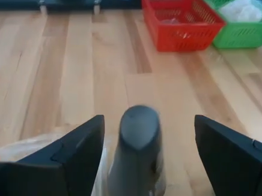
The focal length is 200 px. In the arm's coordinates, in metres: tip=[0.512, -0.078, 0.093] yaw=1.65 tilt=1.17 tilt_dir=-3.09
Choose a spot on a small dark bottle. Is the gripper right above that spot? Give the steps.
Small dark bottle: pixel (139, 142)
Where the gripper would land: (152, 123)
Error right in the picture ≈ -0.008 m
Error up in the picture ≈ -0.017 m
Picture right, in the arm's axes = (cos(yaw), sin(yaw)) = (cos(1.65), sin(1.65)) = (-0.079, 0.997)
Picture up, in the arm's axes = (-sin(yaw), cos(yaw)) = (-0.997, -0.079)
Move = error right × picture right + error up × picture up = -0.008 × (-0.079, 0.997) + (-0.017) × (-0.997, -0.079) = (0.018, -0.007) m
Goal = tip + move = (0.512, -0.078) + (0.018, -0.007) = (0.530, -0.085) m
Length of the move = √(0.018² + (-0.007)²) = 0.019 m
Lined up (within 0.02 m)? 0.019 < 0.02, so yes
